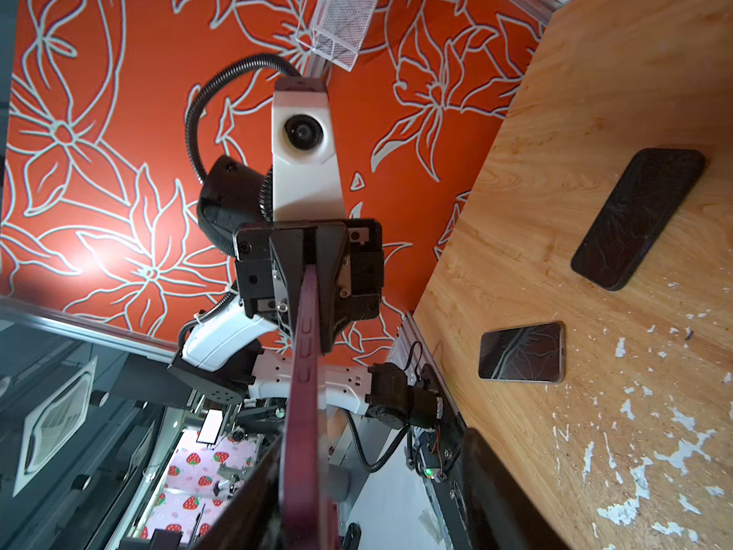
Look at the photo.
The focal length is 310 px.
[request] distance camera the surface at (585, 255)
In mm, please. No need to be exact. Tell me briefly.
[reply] Depth: 375mm.
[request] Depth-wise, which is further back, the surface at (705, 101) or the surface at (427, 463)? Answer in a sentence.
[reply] It would be the surface at (427, 463).
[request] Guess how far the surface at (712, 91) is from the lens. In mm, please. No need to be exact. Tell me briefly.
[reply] Looks like 301mm.
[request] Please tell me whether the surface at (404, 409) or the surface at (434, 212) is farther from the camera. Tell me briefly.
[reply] The surface at (434, 212), by depth.
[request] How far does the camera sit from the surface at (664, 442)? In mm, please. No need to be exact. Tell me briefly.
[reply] 258mm, roughly.
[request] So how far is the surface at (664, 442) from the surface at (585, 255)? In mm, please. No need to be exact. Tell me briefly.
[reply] About 196mm, straight-line.
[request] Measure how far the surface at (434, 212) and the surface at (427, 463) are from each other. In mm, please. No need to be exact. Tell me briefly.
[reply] approx 524mm
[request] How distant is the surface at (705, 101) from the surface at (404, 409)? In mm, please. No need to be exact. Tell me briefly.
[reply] Best guess: 527mm.
